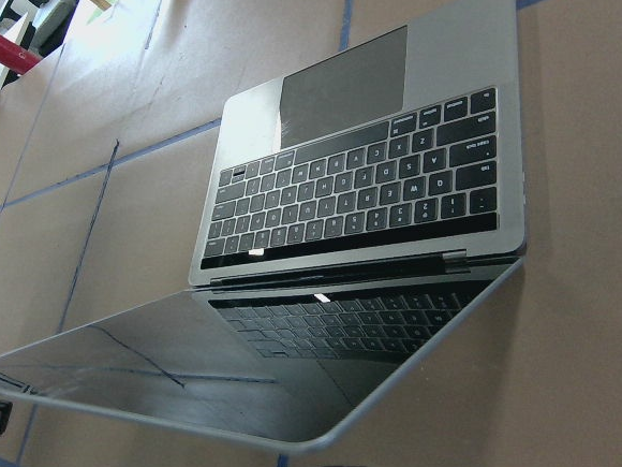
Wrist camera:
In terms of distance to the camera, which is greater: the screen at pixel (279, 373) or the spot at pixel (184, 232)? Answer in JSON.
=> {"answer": "spot at pixel (184, 232)"}
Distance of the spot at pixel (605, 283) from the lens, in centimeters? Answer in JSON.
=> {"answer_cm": 25.7}
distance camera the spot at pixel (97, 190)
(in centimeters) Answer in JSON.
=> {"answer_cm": 68.1}
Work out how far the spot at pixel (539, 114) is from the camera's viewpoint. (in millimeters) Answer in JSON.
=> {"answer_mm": 313}
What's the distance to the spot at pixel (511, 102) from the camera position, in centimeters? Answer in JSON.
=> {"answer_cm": 32.0}
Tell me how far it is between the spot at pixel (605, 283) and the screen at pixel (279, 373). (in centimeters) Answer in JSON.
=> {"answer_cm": 17.4}
